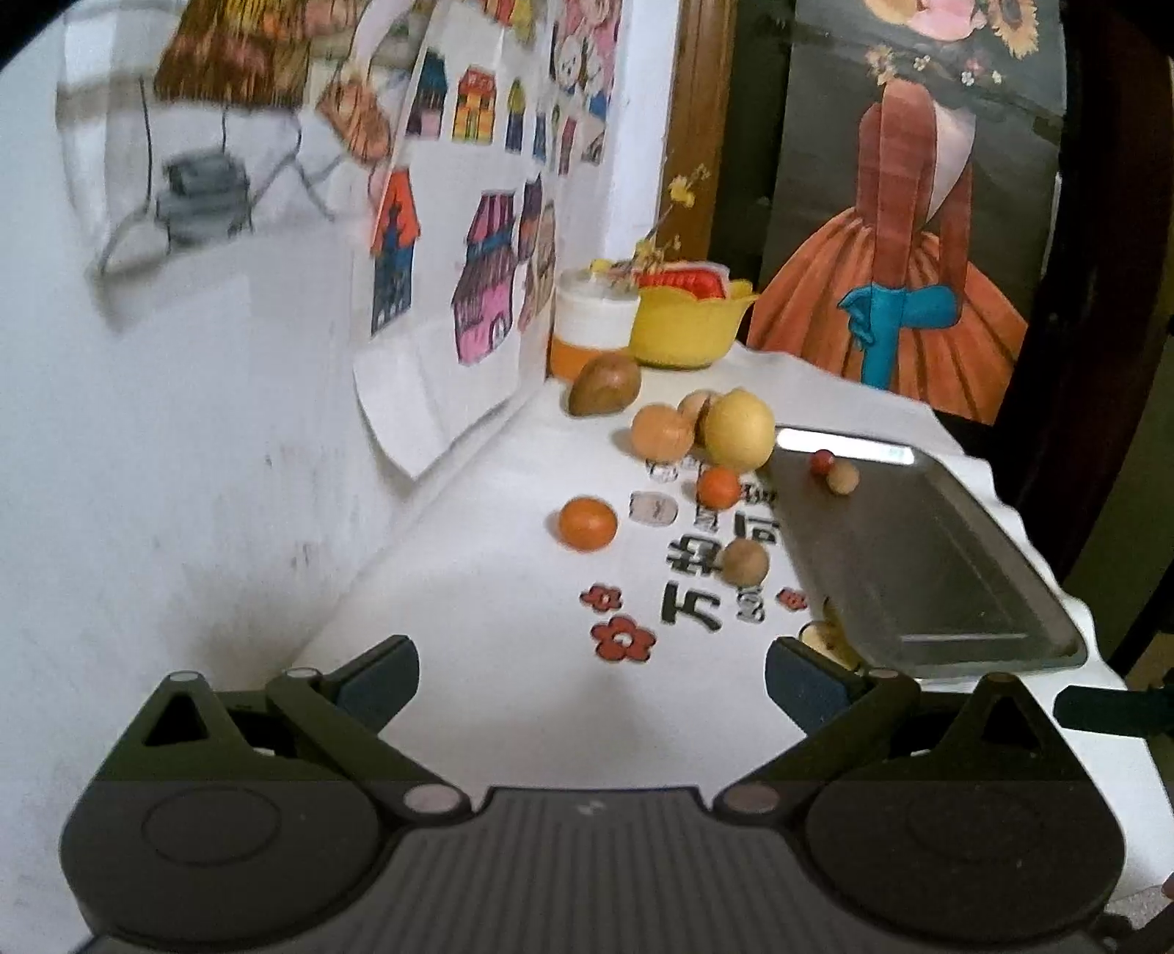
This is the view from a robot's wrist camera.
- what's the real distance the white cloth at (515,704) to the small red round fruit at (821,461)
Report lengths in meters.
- 0.329 m
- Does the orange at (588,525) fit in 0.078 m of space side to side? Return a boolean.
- True
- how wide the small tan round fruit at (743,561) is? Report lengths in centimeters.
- Roughly 2.7 cm.
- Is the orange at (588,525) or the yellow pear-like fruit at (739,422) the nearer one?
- The orange is nearer.
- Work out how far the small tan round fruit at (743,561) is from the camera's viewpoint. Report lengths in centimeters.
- Around 29.0 cm.
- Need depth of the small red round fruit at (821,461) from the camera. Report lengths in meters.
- Approximately 0.425 m.
